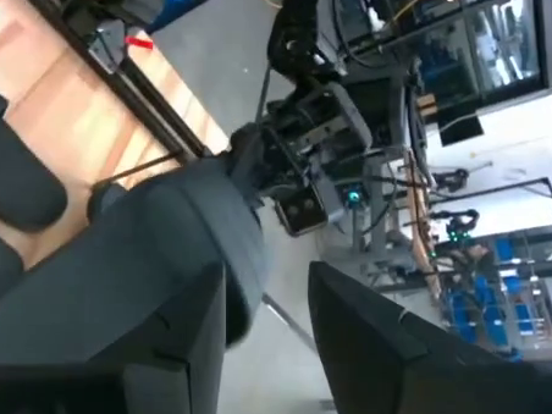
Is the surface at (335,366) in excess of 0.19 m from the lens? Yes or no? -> no
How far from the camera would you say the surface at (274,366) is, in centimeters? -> It's roughly 252.1 cm from the lens.
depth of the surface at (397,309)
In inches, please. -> Somewhere near 3.1 in.
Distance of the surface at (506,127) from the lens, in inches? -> I'd say 186.1 in.
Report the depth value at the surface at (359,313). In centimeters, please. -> 7.7 cm or so.
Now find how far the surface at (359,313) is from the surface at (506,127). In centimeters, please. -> Straight line: 538.7 cm.
